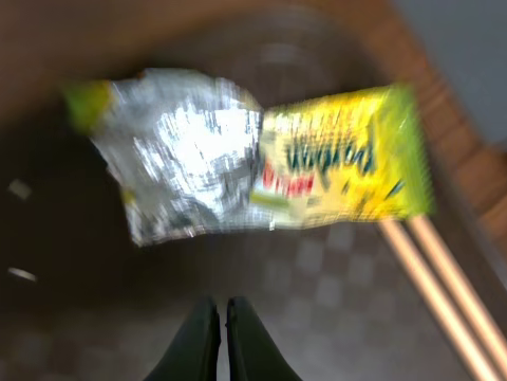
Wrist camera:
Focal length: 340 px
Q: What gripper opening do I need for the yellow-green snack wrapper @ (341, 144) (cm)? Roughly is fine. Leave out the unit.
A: 7
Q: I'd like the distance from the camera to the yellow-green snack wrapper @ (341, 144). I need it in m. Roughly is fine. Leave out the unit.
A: 0.15
